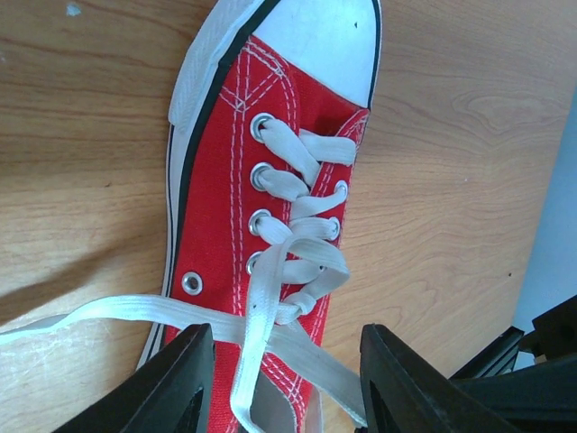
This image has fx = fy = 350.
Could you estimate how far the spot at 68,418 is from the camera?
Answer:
Somewhere near 14.4 centimeters.
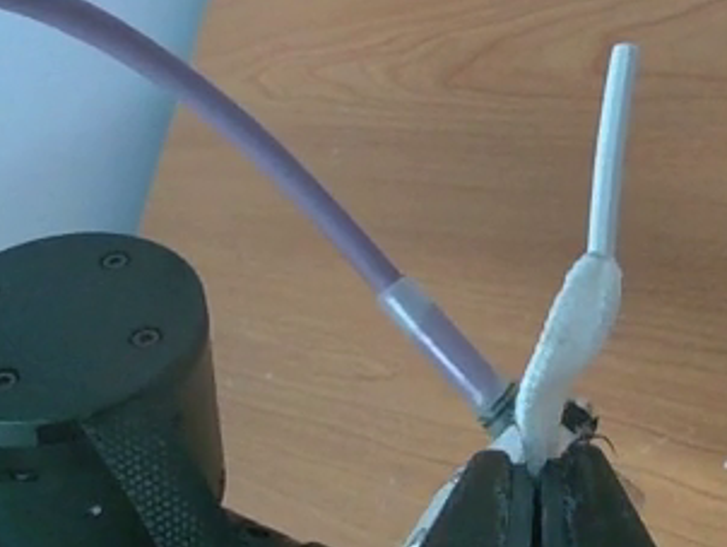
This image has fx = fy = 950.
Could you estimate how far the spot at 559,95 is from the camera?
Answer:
Somewhere near 46.1 centimeters.
